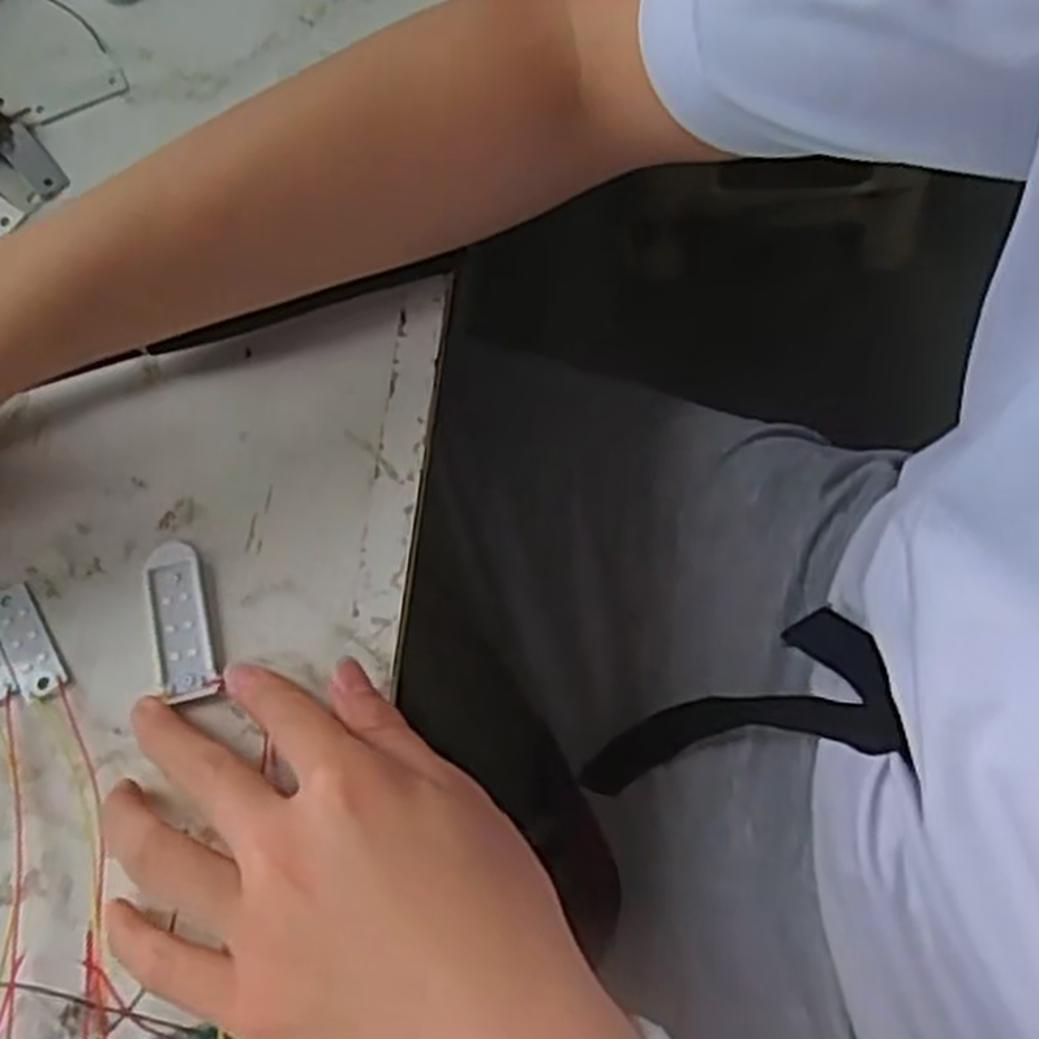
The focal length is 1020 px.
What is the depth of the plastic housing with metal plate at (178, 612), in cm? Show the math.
Edges: (165, 543), (194, 702)
Real size: about 5.8 cm
Apparent size = sqrt((194 - 165)^2 + (702 - 543)^2) = 162 px
Distance from the camera = focal length * real size / apparent size = 1020 * 5.8 / 162 = 36.5 cm
